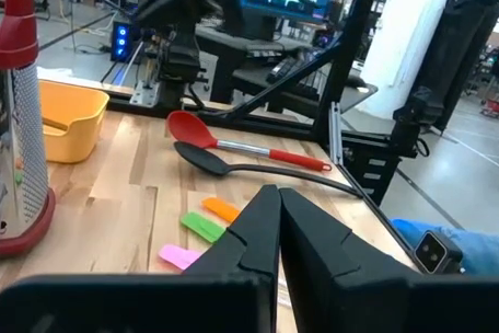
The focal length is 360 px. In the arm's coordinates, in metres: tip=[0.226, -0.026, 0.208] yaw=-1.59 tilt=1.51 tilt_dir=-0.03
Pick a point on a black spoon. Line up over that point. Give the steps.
Black spoon: pixel (202, 159)
Going straight down, the gripper lands: below the picture
Gap right in the picture ≈ -0.034 m
Gap up in the picture ≈ 0.346 m
Picture right, in the arm's axes = (cos(yaw), sin(yaw)) = (cos(-1.59), sin(-1.59)) = (-0.019, -1.000)
Picture up, in the arm's axes = (-sin(yaw), cos(yaw)) = (1.000, -0.019)
Move = gap right × picture right + gap up × picture up = -0.034 × (-0.019, -1.000) + 0.346 × (1.000, -0.019) = (0.347, 0.027) m
New position = tip + move = (0.226, -0.026) + (0.347, 0.027) = (0.573, 0.001) m
Length of the move = √(0.347² + 0.027²) = 0.348 m
Lined up before moving (within 0.02 m)? 0.348 ≥ 0.02, so no
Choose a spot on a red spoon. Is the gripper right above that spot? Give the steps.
Red spoon: pixel (188, 128)
Going straight down, the gripper lands: below the picture
Gap right in the picture ≈ -0.065 m
Gap up in the picture ≈ 0.407 m
Picture right, in the arm's axes = (cos(yaw), sin(yaw)) = (cos(-1.59), sin(-1.59)) = (-0.019, -1.000)
Picture up, in the arm's axes = (-sin(yaw), cos(yaw)) = (1.000, -0.019)
Move = gap right × picture right + gap up × picture up = -0.065 × (-0.019, -1.000) + 0.407 × (1.000, -0.019) = (0.408, 0.057) m
New position = tip + move = (0.226, -0.026) + (0.408, 0.057) = (0.634, 0.031) m
Length of the move = √(0.408² + 0.057²) = 0.412 m
Lined up (within 0.02 m)? 0.412 ≥ 0.02, so no
